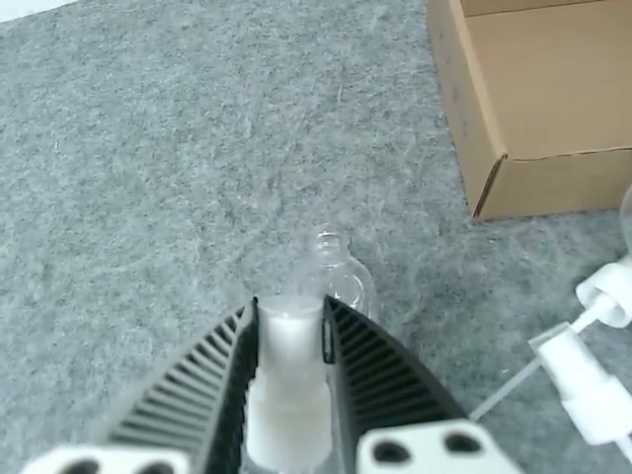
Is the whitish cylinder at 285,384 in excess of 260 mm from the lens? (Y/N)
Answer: N
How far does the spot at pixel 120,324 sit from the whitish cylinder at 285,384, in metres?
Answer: Roughly 0.157 m in a straight line.
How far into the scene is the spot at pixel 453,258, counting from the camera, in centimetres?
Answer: It's about 23.9 cm away.
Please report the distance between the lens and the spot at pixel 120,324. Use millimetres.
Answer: Estimated at 252 mm.
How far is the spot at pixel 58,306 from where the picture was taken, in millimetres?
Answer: About 263 mm.
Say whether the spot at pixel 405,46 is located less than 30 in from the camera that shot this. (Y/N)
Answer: Y
